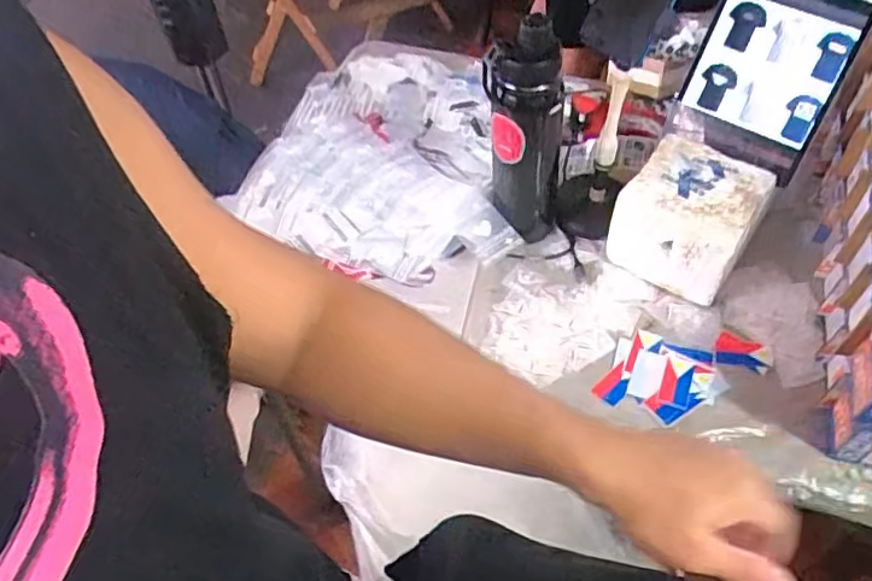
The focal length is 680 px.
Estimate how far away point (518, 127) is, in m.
0.735
